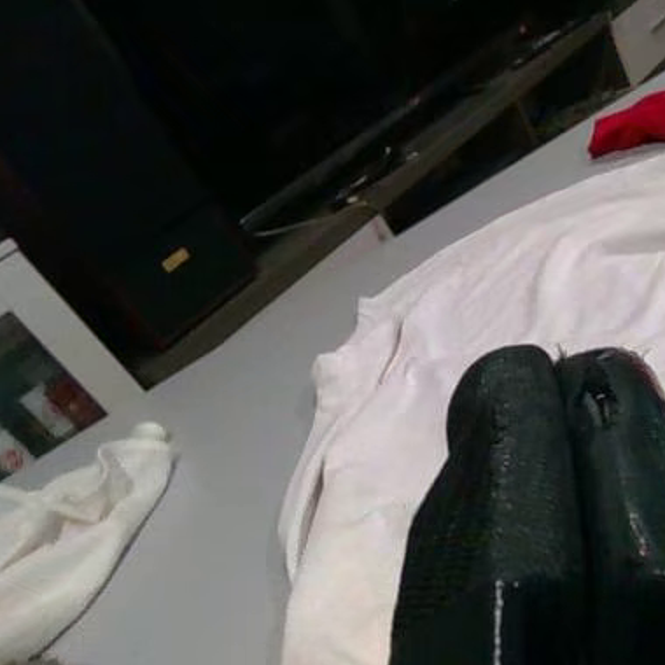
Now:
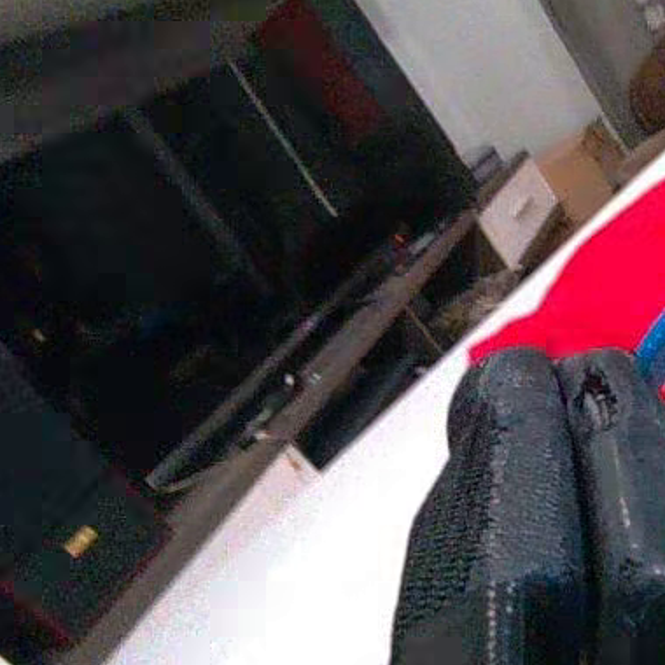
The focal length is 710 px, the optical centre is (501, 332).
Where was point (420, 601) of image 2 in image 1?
on the gripper
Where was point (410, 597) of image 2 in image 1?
on the gripper
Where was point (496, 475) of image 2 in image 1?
on the gripper
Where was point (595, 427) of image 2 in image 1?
on the gripper
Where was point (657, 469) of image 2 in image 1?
on the gripper
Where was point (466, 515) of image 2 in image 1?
on the gripper
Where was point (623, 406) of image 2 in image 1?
on the gripper
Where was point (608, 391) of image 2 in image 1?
on the gripper
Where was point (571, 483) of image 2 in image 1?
on the gripper
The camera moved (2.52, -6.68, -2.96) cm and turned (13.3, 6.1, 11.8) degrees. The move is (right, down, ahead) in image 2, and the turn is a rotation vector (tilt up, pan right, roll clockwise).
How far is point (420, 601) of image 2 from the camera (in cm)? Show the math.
Match in image 1: it moves with the camera, so can't triangulate
Depth ≈ 6.0 cm
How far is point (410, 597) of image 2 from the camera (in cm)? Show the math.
Match in image 1: it moves with the camera, so can't triangulate
Depth ≈ 6.2 cm
